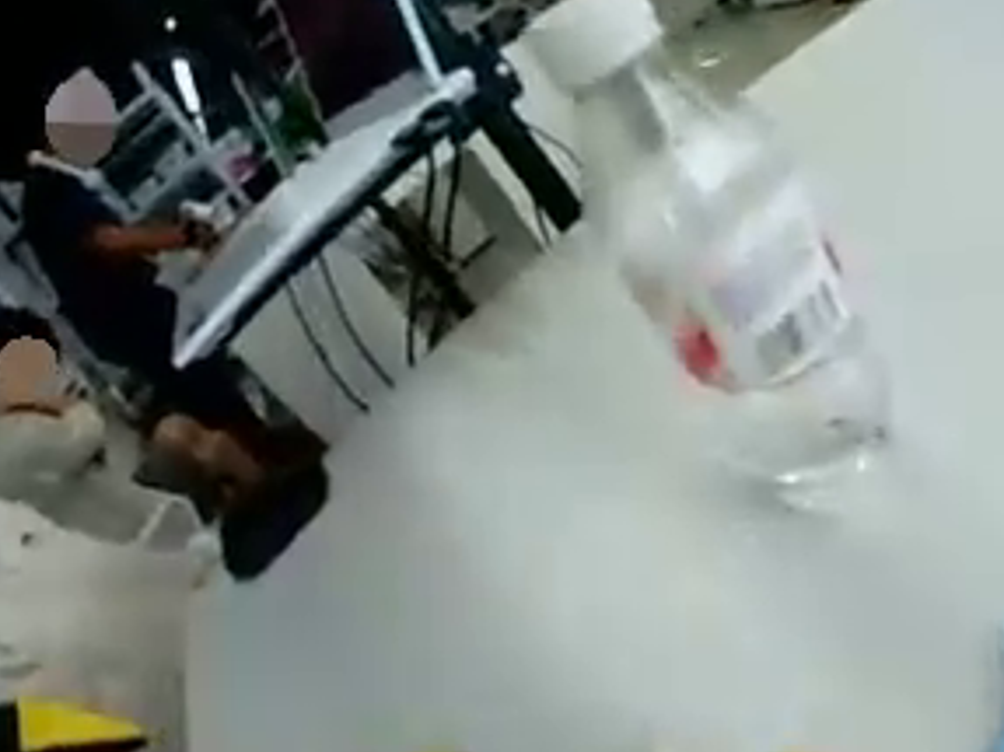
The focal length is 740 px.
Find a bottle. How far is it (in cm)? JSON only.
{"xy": [701, 204], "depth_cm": 17.3}
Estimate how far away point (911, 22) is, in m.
0.517
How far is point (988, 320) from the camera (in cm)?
25.8
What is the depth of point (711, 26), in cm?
409.4
